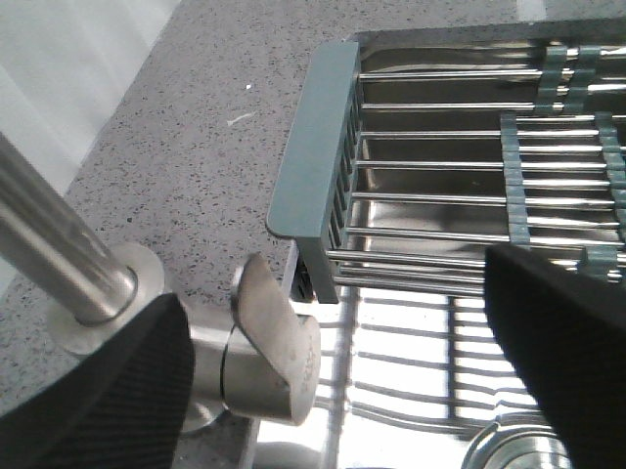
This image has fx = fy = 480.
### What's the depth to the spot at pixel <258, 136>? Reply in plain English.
The range from the camera to the spot at pixel <258, 136> is 31.4 cm.

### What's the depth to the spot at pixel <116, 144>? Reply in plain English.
The range from the camera to the spot at pixel <116, 144> is 32.9 cm.

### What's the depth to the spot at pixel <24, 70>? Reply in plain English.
The range from the camera to the spot at pixel <24, 70> is 27.7 cm.

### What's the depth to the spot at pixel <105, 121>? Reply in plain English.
The range from the camera to the spot at pixel <105, 121> is 34.0 cm.

